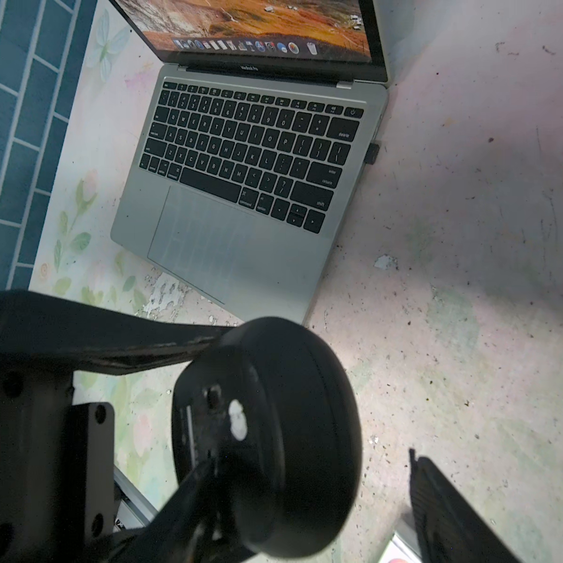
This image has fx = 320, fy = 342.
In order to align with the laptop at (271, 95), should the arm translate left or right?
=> Left, no doubt.
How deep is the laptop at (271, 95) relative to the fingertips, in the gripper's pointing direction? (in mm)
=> 287 mm or so.
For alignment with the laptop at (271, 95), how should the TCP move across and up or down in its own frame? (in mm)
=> Go 35 mm to the left and 110 mm up.
